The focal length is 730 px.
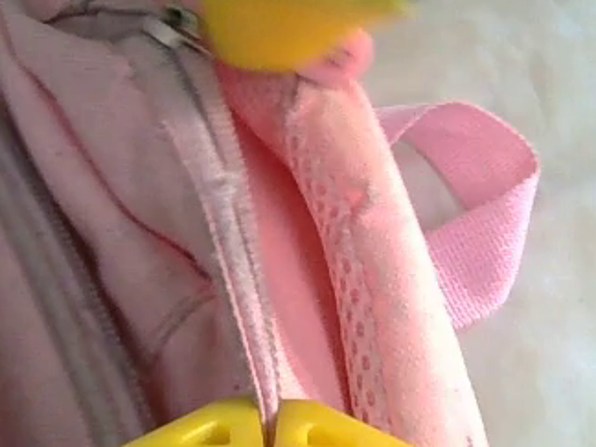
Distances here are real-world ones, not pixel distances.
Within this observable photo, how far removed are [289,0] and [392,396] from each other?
0.211ft

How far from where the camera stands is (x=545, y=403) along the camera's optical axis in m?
0.18

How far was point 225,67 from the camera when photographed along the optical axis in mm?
137

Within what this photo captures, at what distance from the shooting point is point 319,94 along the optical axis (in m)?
0.14

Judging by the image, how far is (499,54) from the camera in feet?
0.71

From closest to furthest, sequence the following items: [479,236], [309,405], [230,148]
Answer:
[309,405] < [230,148] < [479,236]

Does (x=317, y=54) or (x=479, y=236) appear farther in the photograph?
(x=479, y=236)

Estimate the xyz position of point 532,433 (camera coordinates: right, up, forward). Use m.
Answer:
(0.057, -0.051, 0.183)

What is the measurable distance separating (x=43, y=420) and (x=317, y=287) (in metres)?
0.06

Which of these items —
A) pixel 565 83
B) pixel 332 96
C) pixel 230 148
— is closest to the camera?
pixel 230 148

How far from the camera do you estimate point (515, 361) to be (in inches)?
7.41

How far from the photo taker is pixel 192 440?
81mm

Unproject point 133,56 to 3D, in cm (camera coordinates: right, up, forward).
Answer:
(-3.0, 3.0, 12.7)

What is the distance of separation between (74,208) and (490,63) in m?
0.14

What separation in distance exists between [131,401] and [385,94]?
0.12 meters

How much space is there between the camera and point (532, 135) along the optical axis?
20.8 cm

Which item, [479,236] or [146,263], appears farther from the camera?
[479,236]

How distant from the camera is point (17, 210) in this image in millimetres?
140

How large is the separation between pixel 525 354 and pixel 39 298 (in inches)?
4.76

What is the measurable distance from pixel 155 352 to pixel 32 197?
41mm

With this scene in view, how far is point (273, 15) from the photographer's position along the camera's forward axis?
11.2 centimetres

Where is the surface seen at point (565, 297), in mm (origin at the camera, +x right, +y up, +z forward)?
(69, -19, 193)

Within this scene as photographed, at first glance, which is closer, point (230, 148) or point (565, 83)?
point (230, 148)
